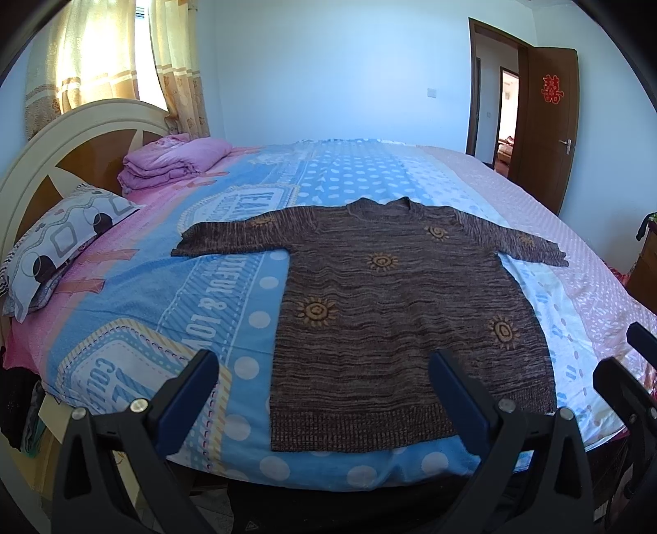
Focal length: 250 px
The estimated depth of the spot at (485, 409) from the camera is 2.4 inches.
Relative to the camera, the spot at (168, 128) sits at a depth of 45.8 inches.
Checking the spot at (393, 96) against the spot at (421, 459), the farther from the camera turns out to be the spot at (393, 96).
